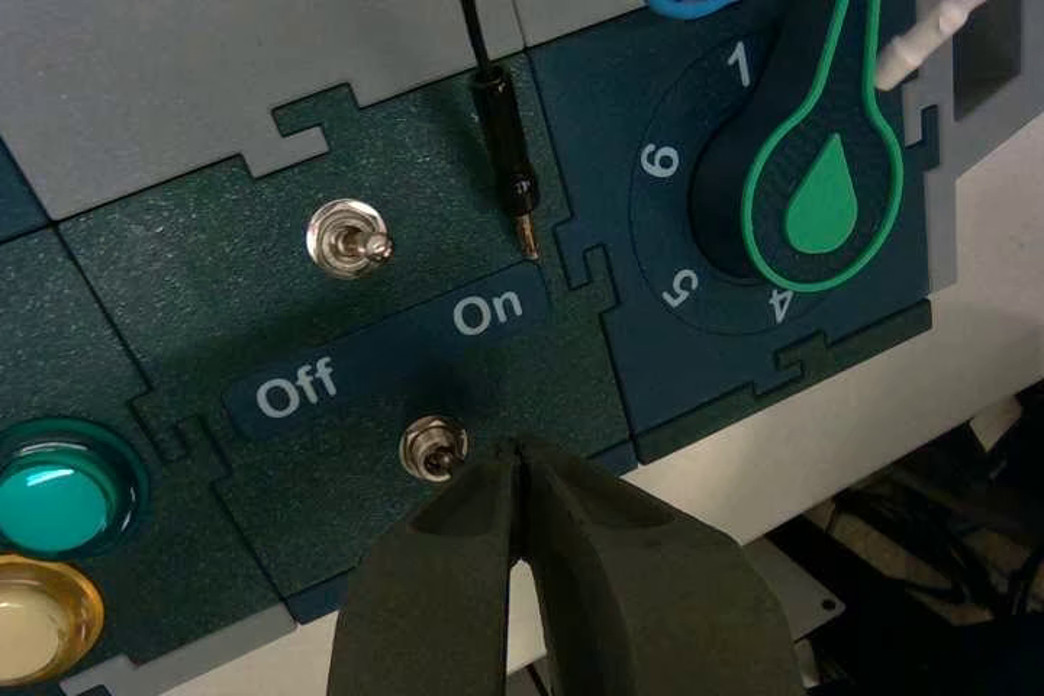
1. To pick up the matching top toggle, how wide is it across, in mm? Just the number.
17
2. Give me the depth of the bottom switch. (in mm) Just the number.
152
3. Find the depth of the green-marked knob. (in mm) Just the number.
135
